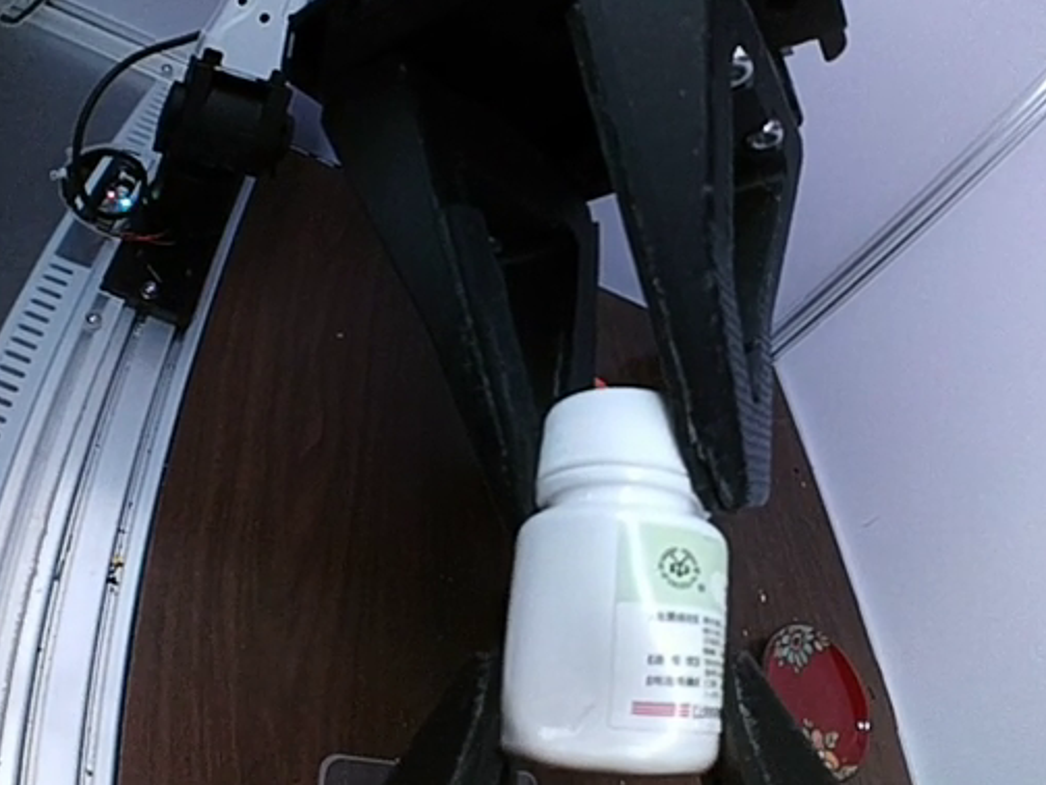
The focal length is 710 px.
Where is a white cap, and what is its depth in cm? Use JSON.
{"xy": [598, 426], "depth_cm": 9.1}
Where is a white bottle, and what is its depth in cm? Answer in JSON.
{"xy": [621, 565], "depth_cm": 7.7}
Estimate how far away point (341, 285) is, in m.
0.548
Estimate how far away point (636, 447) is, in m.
0.088
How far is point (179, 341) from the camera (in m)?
0.413
